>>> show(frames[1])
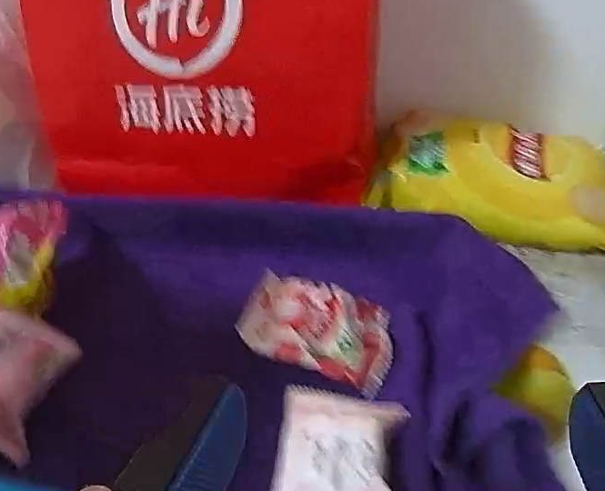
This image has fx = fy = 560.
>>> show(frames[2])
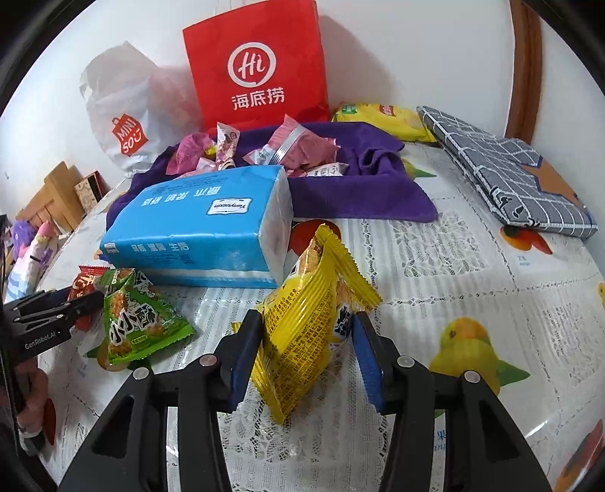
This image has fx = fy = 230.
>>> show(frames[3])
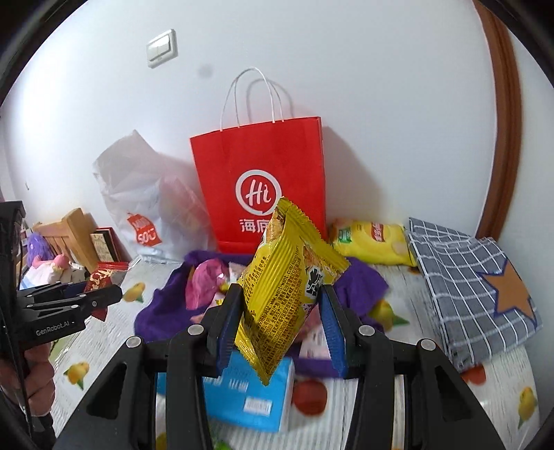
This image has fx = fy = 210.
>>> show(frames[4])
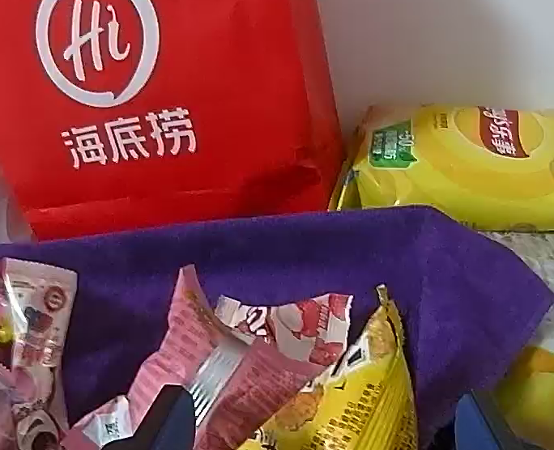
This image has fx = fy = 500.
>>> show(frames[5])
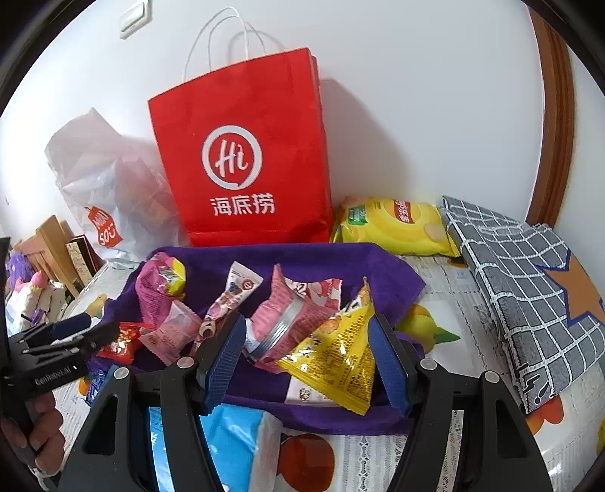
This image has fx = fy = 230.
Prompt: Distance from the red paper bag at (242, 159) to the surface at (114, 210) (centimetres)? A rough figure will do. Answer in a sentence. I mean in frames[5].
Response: The direct distance between the surface at (114, 210) and the red paper bag at (242, 159) works out to 23 cm.

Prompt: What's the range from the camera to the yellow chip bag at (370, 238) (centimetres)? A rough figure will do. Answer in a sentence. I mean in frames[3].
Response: Relative to the camera, the yellow chip bag at (370, 238) sits at a depth of 40 cm.

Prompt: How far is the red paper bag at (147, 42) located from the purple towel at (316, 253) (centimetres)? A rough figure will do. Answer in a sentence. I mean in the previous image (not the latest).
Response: Taking depth into account, the red paper bag at (147, 42) and the purple towel at (316, 253) are 15 cm apart.

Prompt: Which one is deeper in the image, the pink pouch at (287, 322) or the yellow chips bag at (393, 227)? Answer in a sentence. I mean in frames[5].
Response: Of the yellow chips bag at (393, 227) and the pink pouch at (287, 322), the one sitting further away is the yellow chips bag.

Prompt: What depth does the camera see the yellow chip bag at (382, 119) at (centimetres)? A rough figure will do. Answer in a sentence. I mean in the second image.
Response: Along the camera's viewing axis, the yellow chip bag at (382, 119) is 33 cm out.

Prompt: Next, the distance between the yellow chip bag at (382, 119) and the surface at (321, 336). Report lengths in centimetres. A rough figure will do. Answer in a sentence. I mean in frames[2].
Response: A straight line from the yellow chip bag at (382, 119) to the surface at (321, 336) would be 38 cm long.

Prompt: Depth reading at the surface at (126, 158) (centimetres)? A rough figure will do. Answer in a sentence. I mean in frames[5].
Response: The surface at (126, 158) appears at a camera distance of 26 cm.

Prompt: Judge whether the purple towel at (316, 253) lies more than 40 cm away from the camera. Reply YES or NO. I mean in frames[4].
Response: NO

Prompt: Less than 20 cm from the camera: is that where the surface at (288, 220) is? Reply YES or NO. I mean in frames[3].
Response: YES

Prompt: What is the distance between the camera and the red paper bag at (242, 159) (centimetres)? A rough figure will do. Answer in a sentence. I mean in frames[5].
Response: The range from the camera to the red paper bag at (242, 159) is 25 cm.

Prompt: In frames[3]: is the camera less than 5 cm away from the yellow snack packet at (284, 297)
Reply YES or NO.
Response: NO

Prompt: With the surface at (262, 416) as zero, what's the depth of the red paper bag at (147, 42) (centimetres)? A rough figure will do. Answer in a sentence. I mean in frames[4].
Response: The distance from the camera to the red paper bag at (147, 42) exceeds that to the surface at (262, 416) by 9 cm.

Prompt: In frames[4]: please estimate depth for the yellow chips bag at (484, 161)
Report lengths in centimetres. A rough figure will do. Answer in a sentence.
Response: The distance from the camera to the yellow chips bag at (484, 161) comes out to 28 cm.

